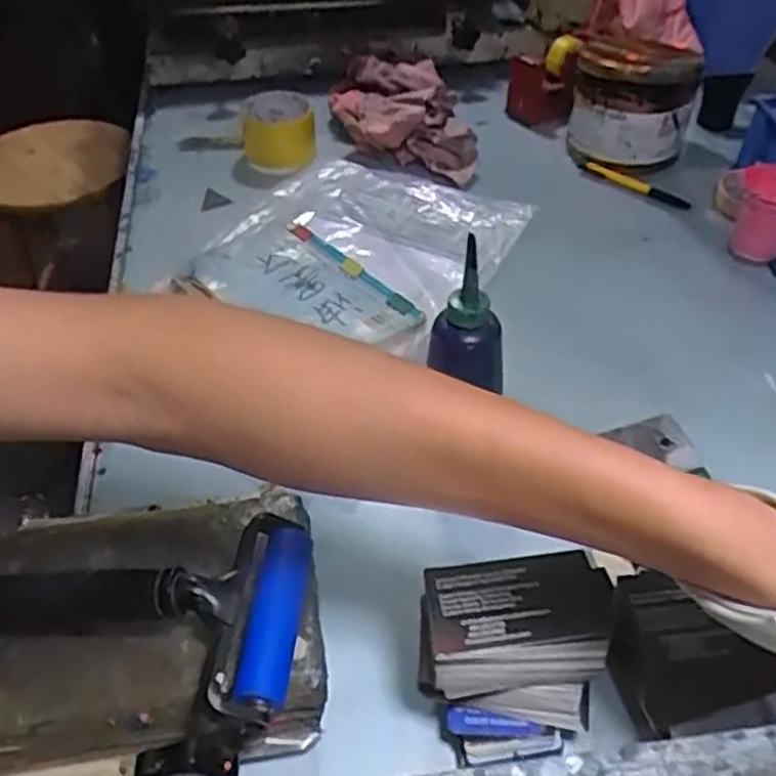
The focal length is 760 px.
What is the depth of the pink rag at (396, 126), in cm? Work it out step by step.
Edges: (329, 94), (477, 159)
Actual size ≈ 20.4 cm
Apparent size = √((477 − 329)² + (159 − 94)²) = 162 px
Distance = focal length × actual size / apparent size = 760 × 20.4 / 162 = 95.7 cm
